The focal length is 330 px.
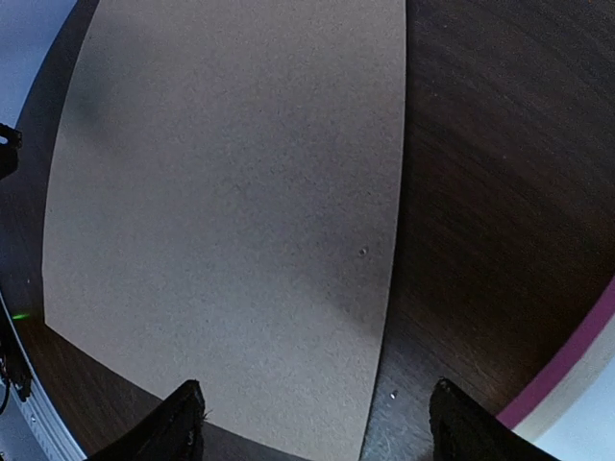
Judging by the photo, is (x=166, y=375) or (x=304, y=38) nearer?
(x=304, y=38)

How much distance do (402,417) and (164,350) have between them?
0.466 ft

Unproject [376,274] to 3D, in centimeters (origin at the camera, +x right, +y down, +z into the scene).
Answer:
(2.8, 2.0, 13.9)

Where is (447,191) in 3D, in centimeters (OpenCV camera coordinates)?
(5.8, -1.6, 13.1)

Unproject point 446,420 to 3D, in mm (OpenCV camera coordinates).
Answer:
(39, 56, 78)

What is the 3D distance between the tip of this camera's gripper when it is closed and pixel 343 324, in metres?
0.053

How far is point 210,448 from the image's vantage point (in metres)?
0.167

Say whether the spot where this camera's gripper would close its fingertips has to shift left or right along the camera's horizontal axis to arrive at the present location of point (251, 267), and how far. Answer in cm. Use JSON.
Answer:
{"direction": "left", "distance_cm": 3.2}

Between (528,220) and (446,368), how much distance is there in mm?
74

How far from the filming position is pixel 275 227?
0.156 meters

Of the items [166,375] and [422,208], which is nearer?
[422,208]

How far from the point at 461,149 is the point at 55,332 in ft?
1.167

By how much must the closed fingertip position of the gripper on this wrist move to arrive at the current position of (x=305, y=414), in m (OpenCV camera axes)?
(-0.005, 0.039, 0.055)

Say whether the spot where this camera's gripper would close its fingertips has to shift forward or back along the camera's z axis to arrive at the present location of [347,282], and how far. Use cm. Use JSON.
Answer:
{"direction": "forward", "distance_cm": 5.1}

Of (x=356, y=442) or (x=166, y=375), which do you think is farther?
(x=166, y=375)

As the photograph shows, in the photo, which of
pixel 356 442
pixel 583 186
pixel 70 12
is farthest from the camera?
pixel 70 12

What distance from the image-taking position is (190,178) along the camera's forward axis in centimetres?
17.5

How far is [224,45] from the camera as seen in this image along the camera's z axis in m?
0.173

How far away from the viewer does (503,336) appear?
12.0cm

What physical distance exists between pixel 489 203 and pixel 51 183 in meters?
0.344

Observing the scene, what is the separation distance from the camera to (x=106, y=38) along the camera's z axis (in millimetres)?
224

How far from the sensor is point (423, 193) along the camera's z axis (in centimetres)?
13.5

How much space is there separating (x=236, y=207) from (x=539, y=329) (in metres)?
0.156

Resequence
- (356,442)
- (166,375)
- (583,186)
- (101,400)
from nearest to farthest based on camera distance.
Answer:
(583,186) → (356,442) → (166,375) → (101,400)

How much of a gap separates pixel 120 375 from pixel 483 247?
0.815ft

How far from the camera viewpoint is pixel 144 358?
185mm

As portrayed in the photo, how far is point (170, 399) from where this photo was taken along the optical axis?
0.077 metres
